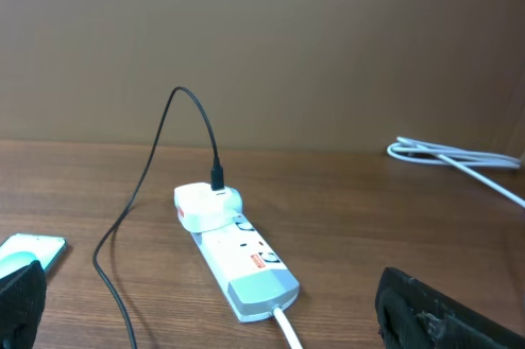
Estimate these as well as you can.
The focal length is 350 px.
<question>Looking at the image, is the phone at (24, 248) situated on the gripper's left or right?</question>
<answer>left</answer>
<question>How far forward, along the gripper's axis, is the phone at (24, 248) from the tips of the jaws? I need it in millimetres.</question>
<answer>~220 millimetres</answer>
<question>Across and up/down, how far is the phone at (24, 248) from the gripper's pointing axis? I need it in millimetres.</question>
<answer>left by 201 millimetres, down by 171 millimetres</answer>
